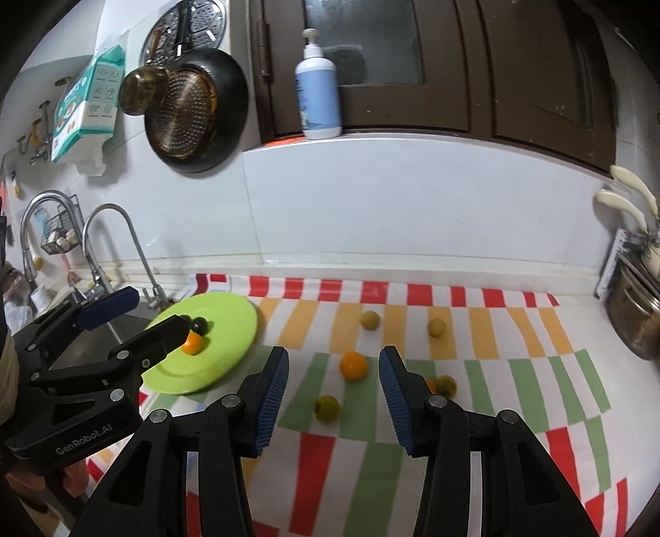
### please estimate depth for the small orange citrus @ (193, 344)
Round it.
~32 centimeters

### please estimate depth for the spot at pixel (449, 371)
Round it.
~28 centimeters

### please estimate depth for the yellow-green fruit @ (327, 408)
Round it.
~23 centimeters

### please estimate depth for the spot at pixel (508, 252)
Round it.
~36 centimeters

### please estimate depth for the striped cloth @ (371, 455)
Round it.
~20 centimeters

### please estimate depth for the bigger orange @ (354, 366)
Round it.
~27 centimeters

